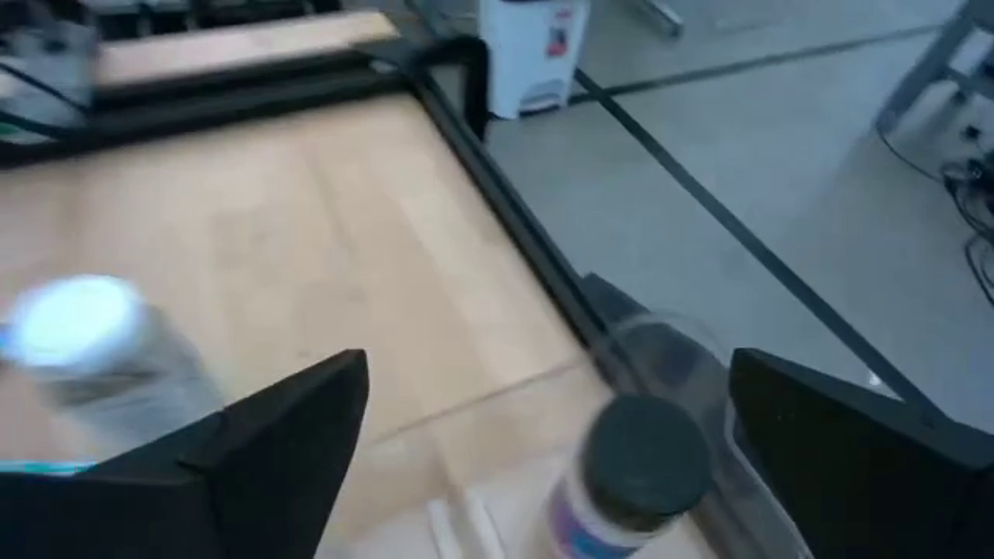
The up/down move of the end effector in its own frame that lines it up with the black lid at (646, 463) is 6.6 cm down.
The TCP must translate sideways to align with the white-lidded jar at (95, 343), by 17.0 cm to the left.
The left-right offset of the white lid at (78, 317) with respect to the end effector is 18.0 cm to the left.
Compared with the fingertips, the black lid at (646, 463) sits off to the side by 4.1 cm to the right.
